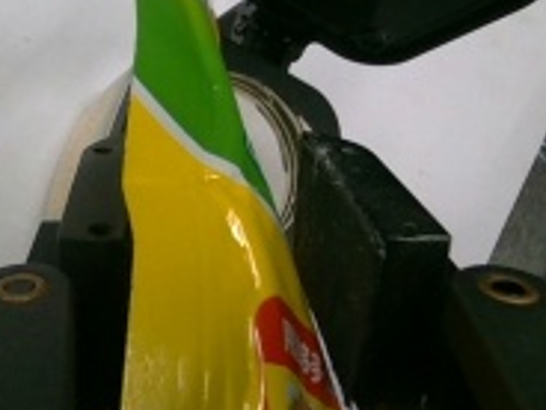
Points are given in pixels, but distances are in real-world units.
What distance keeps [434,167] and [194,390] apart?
12.17 inches

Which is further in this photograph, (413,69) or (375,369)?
(413,69)

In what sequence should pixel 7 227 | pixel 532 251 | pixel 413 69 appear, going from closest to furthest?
pixel 7 227, pixel 413 69, pixel 532 251

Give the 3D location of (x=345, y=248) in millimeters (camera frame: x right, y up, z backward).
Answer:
(10, -6, -93)

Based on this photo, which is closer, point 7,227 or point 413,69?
point 7,227

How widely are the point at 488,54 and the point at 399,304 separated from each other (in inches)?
13.72

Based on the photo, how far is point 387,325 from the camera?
8.6 centimetres

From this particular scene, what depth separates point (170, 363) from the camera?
0.076 meters

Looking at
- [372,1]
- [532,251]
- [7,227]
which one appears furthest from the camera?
[532,251]

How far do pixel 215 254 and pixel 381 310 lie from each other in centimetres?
2.2

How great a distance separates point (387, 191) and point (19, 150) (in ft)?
0.628

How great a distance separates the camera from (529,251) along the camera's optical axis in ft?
4.760

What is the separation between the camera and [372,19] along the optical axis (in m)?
0.201

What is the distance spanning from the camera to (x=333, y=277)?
9.6 cm

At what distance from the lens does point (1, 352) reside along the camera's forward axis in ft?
0.201

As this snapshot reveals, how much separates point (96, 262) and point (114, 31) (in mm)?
215

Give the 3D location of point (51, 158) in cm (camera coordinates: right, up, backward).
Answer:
(-9.0, 1.9, -25.2)

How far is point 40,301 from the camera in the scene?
6.9 cm

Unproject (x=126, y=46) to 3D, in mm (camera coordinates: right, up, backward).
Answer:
(-65, 70, -276)

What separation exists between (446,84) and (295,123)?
0.615 ft

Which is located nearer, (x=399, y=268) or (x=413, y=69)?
(x=399, y=268)

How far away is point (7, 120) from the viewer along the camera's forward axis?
0.798ft

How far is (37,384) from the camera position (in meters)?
0.058
